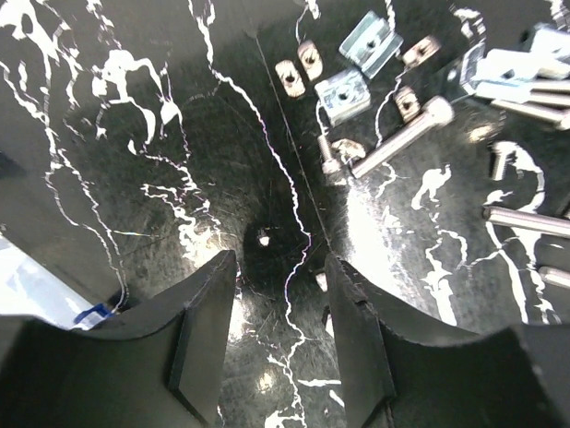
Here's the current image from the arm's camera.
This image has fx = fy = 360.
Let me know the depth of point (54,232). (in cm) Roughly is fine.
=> about 17 cm
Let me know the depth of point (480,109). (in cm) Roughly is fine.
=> about 16 cm
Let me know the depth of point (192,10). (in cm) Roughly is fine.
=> about 16 cm
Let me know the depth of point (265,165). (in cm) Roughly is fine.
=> about 17 cm
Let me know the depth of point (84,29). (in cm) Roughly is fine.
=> about 16 cm
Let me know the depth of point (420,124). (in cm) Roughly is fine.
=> about 15 cm
